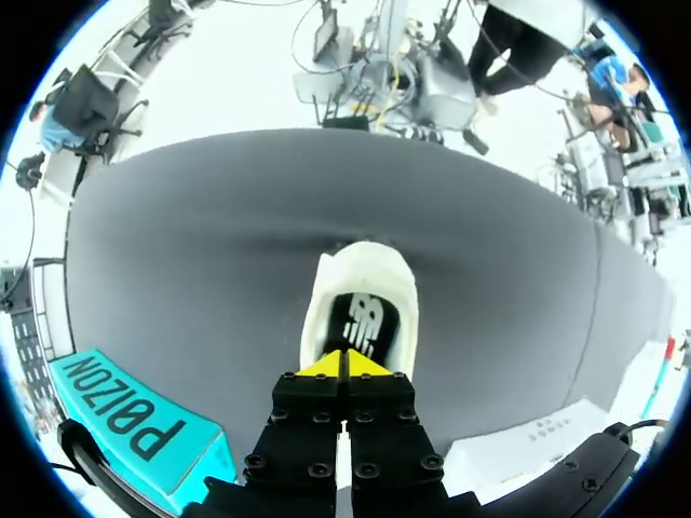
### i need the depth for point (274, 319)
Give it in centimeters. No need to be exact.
~22 centimeters

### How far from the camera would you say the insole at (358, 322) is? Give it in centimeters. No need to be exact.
~19 centimeters

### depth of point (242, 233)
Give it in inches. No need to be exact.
~9 inches

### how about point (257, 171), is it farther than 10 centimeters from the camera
yes

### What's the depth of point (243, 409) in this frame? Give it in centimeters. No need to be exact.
~23 centimeters

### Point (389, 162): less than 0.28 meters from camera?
yes

